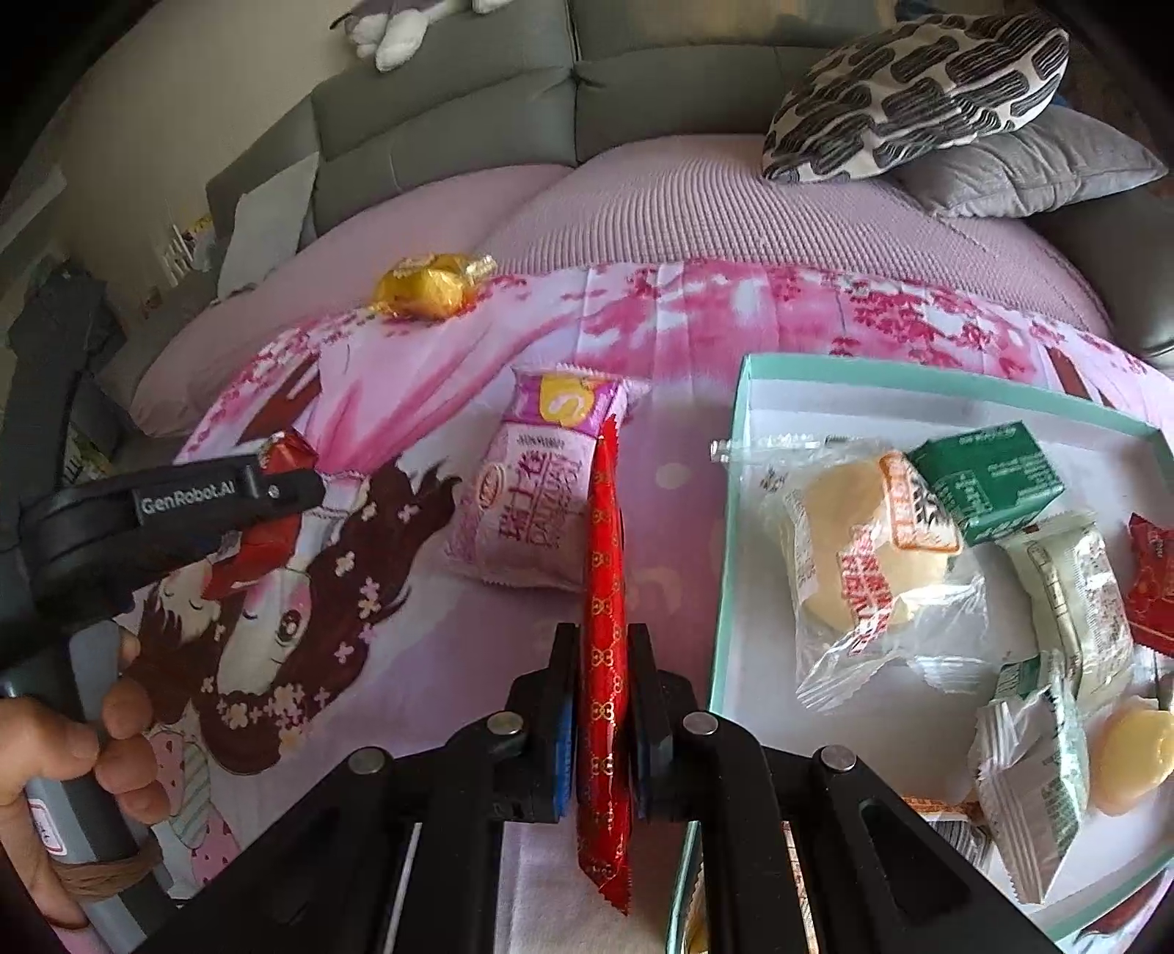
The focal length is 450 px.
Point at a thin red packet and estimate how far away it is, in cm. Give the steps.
Location: (605, 646)
Opposite edges: (581, 665), (628, 664)
Size in the image = sqrt((628 - 581)^2 + (665 - 664)^2) = 47 px
Actual size: about 1.0 cm
Depth = focal length * actual size / size in the image = 450 * 1.0 / 47 = 9.6 cm
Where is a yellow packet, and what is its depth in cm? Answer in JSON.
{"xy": [432, 286], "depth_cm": 28.7}
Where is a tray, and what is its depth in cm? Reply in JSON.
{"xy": [741, 514], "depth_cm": 14.2}
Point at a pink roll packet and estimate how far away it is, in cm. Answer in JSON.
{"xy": [538, 498], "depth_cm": 16.1}
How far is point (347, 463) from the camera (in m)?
0.242
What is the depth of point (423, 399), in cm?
25.8
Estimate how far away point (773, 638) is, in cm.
13.9
